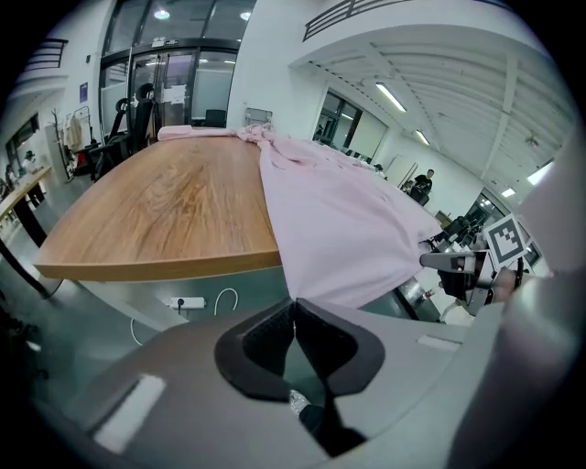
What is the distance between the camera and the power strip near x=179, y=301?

638mm.

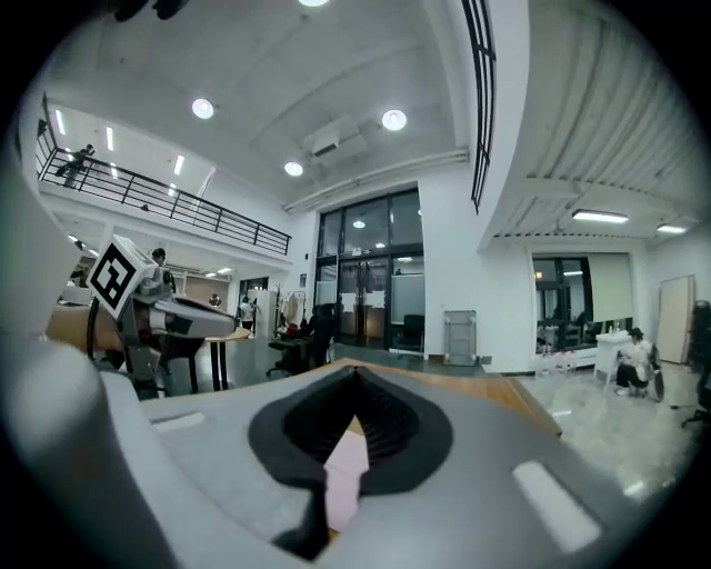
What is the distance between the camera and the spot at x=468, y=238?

3287mm.

